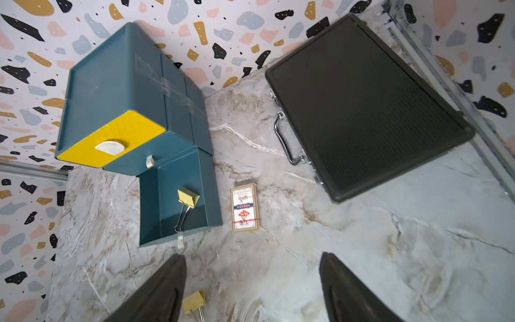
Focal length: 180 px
The lateral offset of the yellow clip at pixel (188, 197) from the gripper fingertips is 160 mm to the left.
From the lens, the yellow clip at pixel (188, 197) is about 435 mm away.
